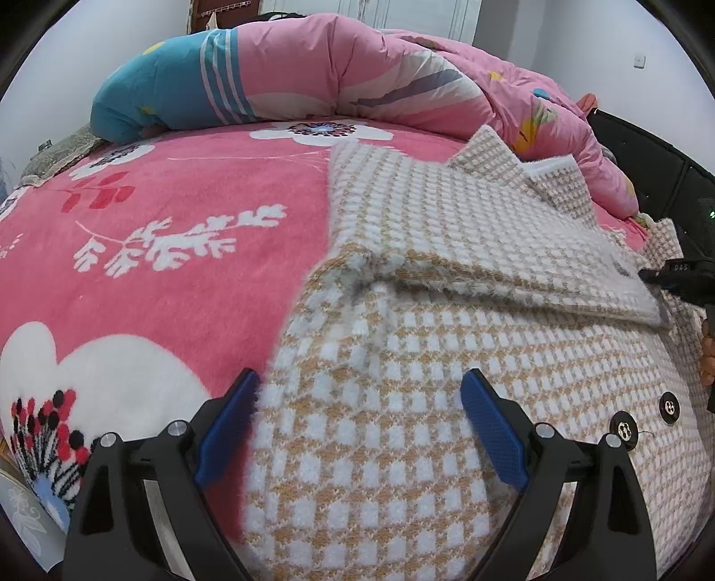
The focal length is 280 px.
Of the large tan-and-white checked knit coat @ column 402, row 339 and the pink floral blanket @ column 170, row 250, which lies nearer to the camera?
large tan-and-white checked knit coat
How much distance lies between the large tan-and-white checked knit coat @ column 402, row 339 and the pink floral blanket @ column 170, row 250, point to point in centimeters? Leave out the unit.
14.8
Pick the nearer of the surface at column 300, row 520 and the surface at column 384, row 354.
surface at column 300, row 520
